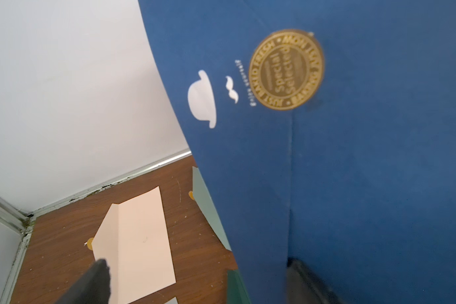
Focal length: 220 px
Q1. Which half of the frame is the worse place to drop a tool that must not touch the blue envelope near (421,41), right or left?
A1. right

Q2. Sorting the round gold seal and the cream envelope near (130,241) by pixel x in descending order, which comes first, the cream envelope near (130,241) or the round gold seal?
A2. the round gold seal

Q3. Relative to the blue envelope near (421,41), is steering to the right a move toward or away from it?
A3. toward

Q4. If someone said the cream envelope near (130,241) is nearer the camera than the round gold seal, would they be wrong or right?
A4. wrong

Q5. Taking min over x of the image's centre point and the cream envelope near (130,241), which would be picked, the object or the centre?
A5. the object

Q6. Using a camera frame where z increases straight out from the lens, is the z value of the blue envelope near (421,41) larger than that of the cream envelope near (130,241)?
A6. no

